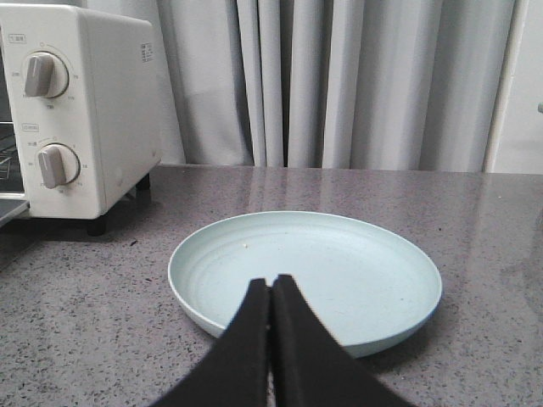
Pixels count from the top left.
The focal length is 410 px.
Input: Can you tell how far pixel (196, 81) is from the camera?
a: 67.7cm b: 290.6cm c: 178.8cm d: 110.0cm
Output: a
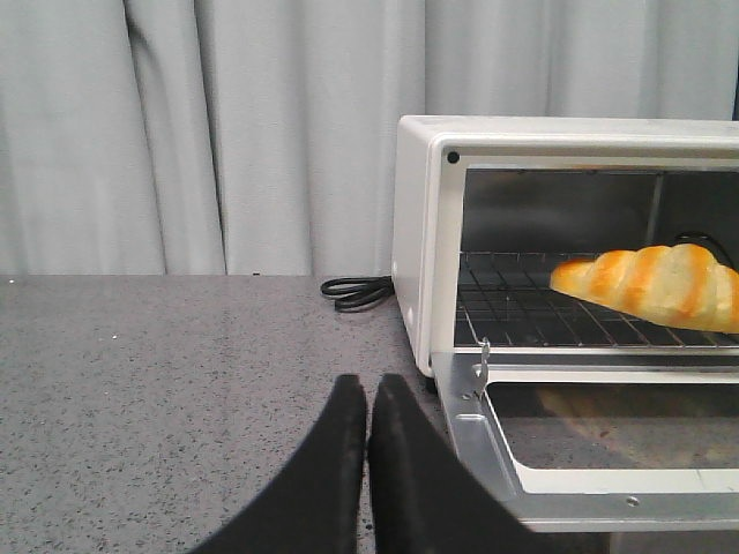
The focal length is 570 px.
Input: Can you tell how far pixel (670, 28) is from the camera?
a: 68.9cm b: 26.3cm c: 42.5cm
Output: a
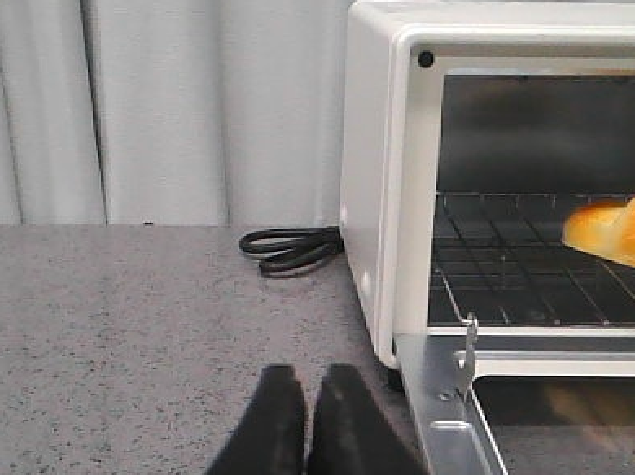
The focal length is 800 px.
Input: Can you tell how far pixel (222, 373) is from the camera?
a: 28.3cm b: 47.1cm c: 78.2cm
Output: b
